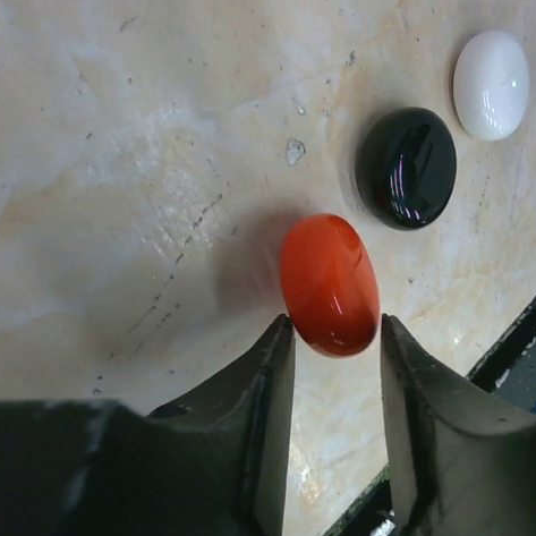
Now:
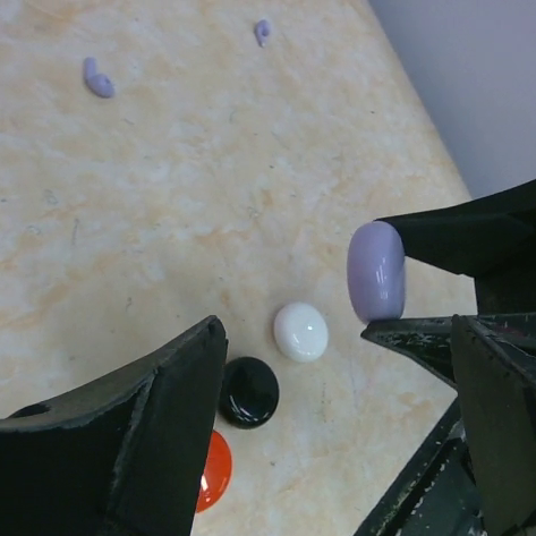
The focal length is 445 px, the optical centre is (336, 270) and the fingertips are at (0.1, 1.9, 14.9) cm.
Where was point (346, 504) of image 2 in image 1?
[470, 339]
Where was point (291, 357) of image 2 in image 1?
[468, 126]
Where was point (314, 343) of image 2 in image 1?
[510, 112]
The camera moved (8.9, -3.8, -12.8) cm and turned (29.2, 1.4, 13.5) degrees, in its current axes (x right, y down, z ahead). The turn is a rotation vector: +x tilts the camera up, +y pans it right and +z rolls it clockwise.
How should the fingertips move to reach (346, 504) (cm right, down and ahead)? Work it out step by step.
In image 1: (470, 339)
Lens distortion: small
Corrected for the turn = (470, 339) rotated by (-29.2, -1.4, -13.5) degrees = (533, 568)
Shift in x = 533 - 346 = 187 px
Pixels from centre = 533 - 336 = 197 px
Depth = (focal length * move right - pixels from centre * move ahead) / shift = (445 * 8.9 - 197 * (-12.8)) / 187 = (3960.5 - (-2521.6)) / 187 = 6482.1 / 187 = 34.7 cm
Right of the camera ≈ 0.7 cm
Down from the camera ≈ 18.5 cm
Offset = (right, down, depth) - fingertips = (0.7, 18.5, 34.7) - (0.1, 1.9, 14.9) = (0.6, 16.6, 19.8) cm
Between the fingers? no
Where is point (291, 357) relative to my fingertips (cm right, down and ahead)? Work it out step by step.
In image 1: (468, 126)
Lens distortion: small
Corrected for the turn = (468, 126) rotated by (-29.2, -1.4, -13.5) degrees = (441, 332)
Shift in x = 441 - 291 = 150 px
Pixels from centre = 441 - 336 = 105 px
Depth = (focal length * move right - pixels from centre * move ahead) / shift = (445 * 8.9 - 105 * (-12.8)) / 150 = (3960.5 - (-1344)) / 150 = 5304.5 / 150 = 35.4 cm
Right of the camera = (x - centre x) * depth / focal length = (291 - 336) * 35.4 / 445 = -3.6 cm
Down from the camera = (y - centre y) * depth / focal length = (357 - 270) * 35.4 / 445 = 6.9 cm
Offset = (right, down, depth) - fingertips = (-3.6, 6.9, 35.4) - (0.1, 1.9, 14.9) = (-3.7, 5.0, 20.5) cm
Between the fingers? no
